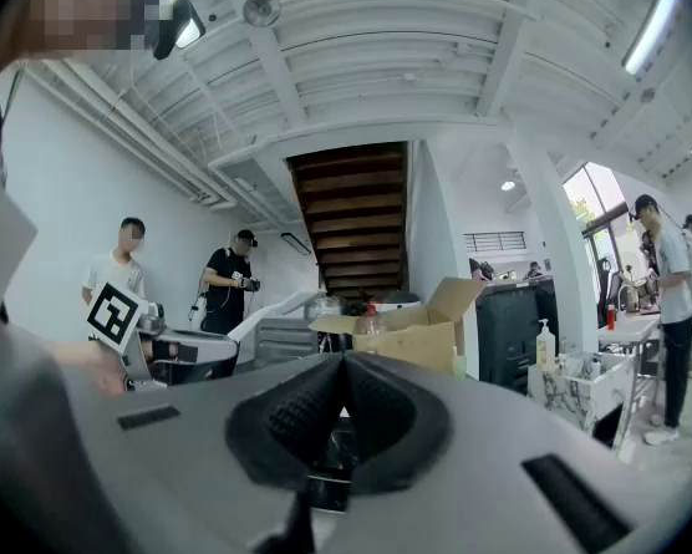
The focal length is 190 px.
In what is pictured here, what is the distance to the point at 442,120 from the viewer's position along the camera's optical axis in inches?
45.08

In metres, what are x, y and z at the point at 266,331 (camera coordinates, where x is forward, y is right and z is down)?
(1.302, -0.577, 0.410)

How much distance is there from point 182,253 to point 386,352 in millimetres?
2393

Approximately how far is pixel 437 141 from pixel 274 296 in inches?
144.11

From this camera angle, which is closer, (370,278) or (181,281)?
(181,281)

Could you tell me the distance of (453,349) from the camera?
0.874 m

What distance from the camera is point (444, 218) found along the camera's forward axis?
4.220 feet

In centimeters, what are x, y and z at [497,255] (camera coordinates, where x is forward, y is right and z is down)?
(539.0, 518.5, -62.8)

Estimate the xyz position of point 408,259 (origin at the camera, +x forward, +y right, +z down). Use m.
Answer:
(2.935, 1.019, -0.274)

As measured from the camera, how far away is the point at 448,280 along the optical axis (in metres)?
1.294

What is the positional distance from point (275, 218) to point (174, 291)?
180.0 cm

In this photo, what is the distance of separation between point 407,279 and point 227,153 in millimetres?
3016

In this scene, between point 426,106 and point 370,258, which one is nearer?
point 426,106

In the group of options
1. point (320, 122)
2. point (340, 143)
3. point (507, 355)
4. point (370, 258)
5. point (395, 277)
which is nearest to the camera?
point (507, 355)

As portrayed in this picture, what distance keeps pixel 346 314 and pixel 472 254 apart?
17.923 feet

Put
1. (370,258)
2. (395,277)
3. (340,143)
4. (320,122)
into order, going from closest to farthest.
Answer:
(320,122) → (340,143) → (370,258) → (395,277)

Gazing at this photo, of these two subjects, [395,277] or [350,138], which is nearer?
[350,138]

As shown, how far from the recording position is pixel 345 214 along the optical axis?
2.269 metres

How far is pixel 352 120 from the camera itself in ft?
3.983

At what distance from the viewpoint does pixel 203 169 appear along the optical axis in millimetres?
1626

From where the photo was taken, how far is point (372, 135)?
1365 mm

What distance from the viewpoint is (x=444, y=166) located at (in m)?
1.307

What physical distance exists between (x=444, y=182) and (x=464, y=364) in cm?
128.8
